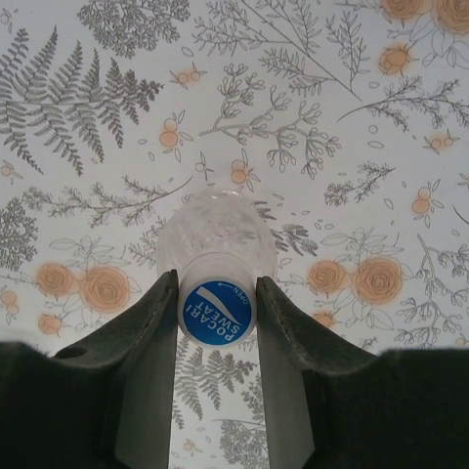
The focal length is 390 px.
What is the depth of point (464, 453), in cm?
2.9
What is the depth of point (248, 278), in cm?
14.0
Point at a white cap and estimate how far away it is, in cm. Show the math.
Position in the image: (218, 282)
Edge pixels: (179, 299), (255, 299)
Span in the image = 255 - 179 = 76 px
True span: about 2.5 cm
Distance from the camera = focal length * true span / span in the image = 390 * 2.5 / 76 = 12.8 cm
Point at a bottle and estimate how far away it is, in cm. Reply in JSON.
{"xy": [214, 313], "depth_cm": 10.3}
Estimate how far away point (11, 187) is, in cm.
29.0
